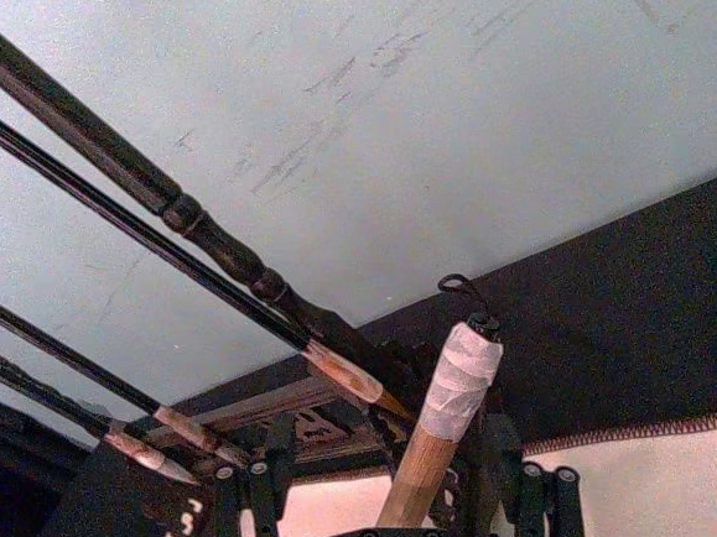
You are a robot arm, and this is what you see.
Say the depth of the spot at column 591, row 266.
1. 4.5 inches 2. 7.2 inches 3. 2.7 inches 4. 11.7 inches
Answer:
4.
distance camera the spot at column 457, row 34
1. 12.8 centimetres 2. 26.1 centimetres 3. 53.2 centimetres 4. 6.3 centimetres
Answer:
2.
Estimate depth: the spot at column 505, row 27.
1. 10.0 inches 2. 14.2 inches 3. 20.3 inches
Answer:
1.
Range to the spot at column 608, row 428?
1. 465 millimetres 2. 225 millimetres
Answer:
2.
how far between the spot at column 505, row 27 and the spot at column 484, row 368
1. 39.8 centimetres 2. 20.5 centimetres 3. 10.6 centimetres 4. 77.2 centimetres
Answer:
2.
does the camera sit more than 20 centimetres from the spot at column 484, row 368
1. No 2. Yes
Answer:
1.
